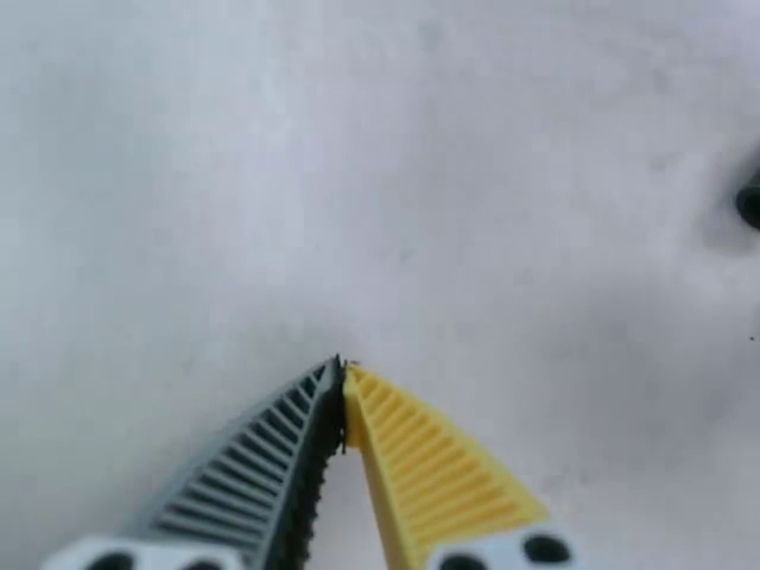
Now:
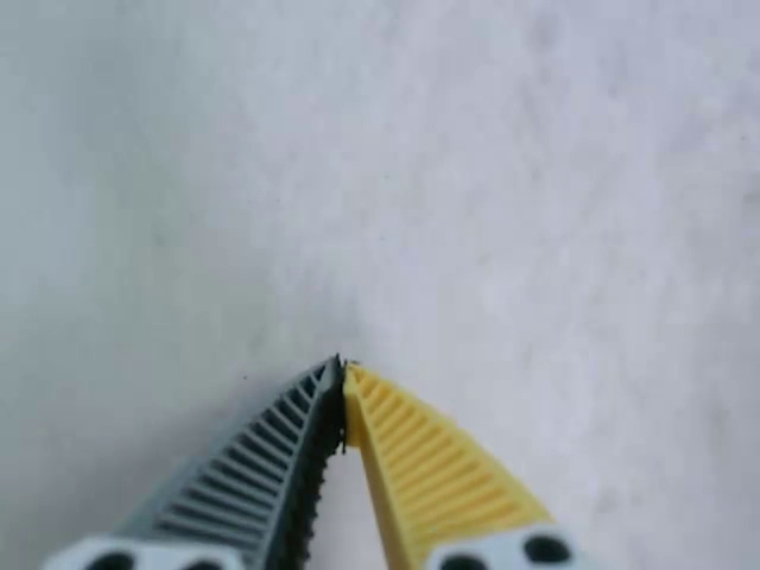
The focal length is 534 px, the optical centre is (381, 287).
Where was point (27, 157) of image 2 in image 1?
out of view
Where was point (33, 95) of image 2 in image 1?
out of view
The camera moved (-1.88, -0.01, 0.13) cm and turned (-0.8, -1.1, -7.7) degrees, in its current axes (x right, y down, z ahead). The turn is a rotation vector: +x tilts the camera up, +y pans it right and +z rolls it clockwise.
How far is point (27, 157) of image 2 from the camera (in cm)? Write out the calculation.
Same point in image 1: out of view, so can't triangulate
Estimated depth ≈ 15.8 cm
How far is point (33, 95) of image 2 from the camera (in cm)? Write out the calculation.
Same point in image 1: out of view, so can't triangulate
Estimated depth ≈ 16.0 cm
